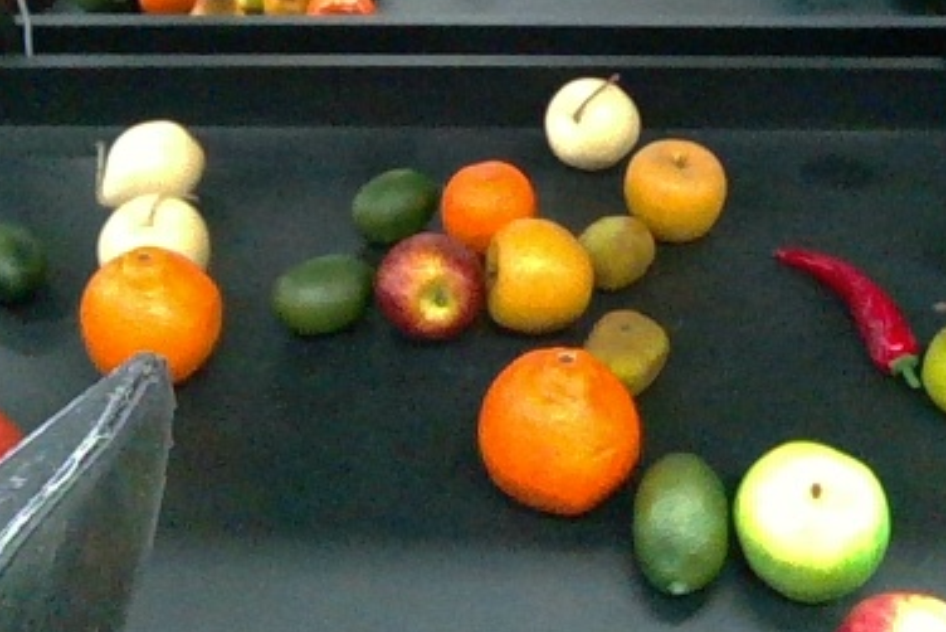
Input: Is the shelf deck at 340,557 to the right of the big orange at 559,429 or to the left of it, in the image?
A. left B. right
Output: A
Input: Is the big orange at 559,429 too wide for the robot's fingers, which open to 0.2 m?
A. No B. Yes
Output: A
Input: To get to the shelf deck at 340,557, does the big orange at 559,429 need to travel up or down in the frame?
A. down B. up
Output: A
